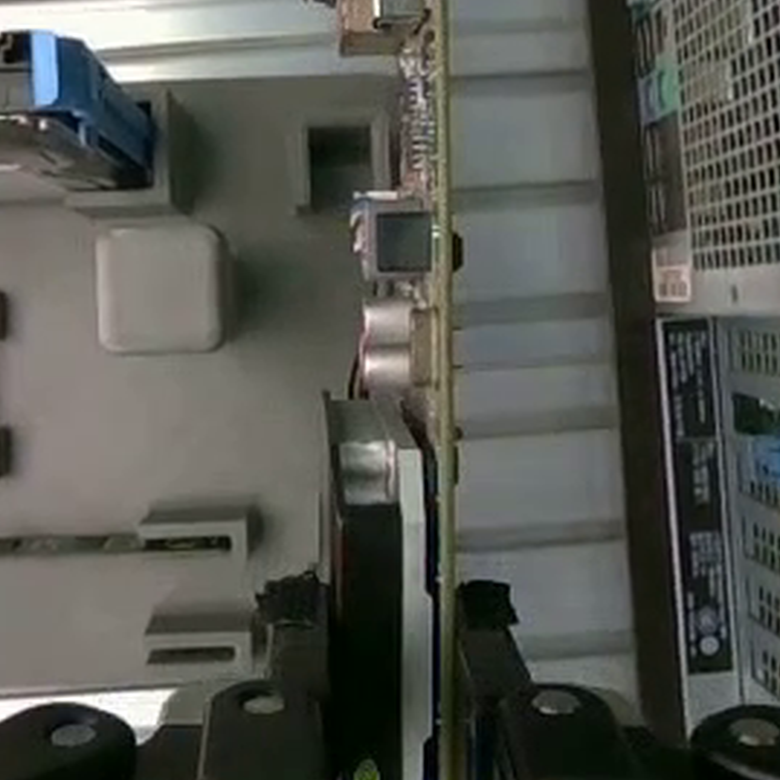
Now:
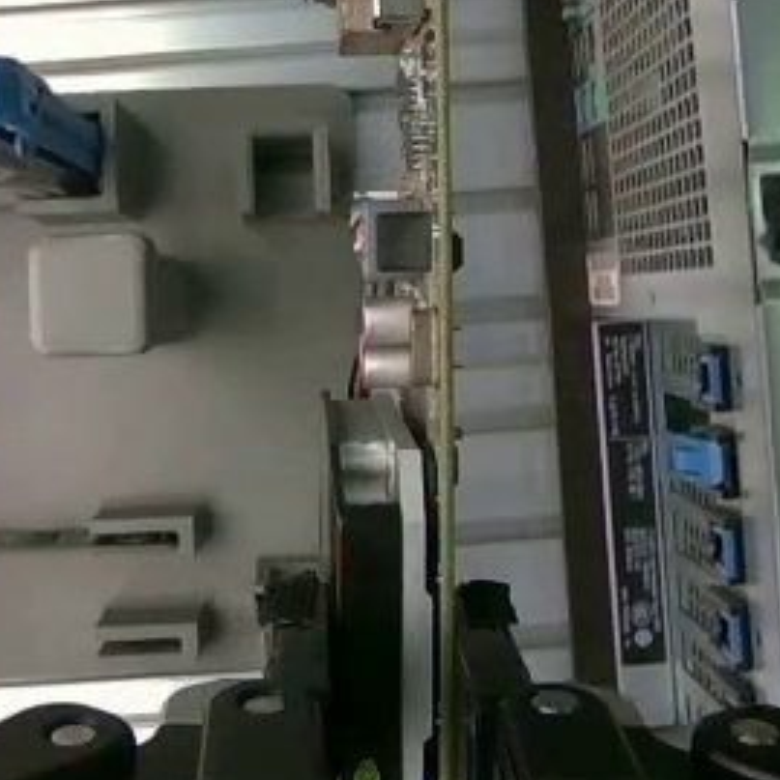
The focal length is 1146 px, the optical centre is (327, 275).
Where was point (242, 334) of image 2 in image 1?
[293, 332]
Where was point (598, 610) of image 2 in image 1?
[662, 616]
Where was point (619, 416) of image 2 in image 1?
[683, 416]
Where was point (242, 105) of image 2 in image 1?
[297, 95]
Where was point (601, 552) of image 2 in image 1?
[665, 557]
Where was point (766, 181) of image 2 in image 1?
out of view
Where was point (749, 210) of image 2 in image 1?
out of view
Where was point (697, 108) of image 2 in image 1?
out of view
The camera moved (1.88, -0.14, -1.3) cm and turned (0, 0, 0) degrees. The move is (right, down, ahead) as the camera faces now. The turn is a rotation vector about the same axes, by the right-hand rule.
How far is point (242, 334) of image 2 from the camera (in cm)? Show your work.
In image 1: (293, 332)
Lens distortion: small
With the camera's turn undone = (293, 332) rotated by (0, 0, 0) degrees = (293, 332)
Disparity in x = 293 - 242 = 51 px
Pixels from centre = 293 - 327 = -34 px
Depth = (focal length * move right - pixels from centre * move ahead) / disparity = (1146 * 1.88 - (-34) * (-1.3)) / 51 = (2154.48 - 44.2) / 51 = 2110.28 / 51 = 41.4 cm
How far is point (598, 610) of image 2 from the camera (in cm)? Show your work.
In image 1: (662, 616)
Lens distortion: small
With the camera's turn undone = (662, 616) rotated by (0, 0, 0) degrees = (662, 616)
Disparity in x = 662 - 598 = 64 px
Pixels from centre = 662 - 327 = 335 px
Depth = (focal length * move right - pixels from centre * move ahead) / disparity = (1146 * 1.88 - 335 * (-1.3)) / 64 = (2154.48 - (-435.5)) / 64 = 2589.98 / 64 = 40.5 cm
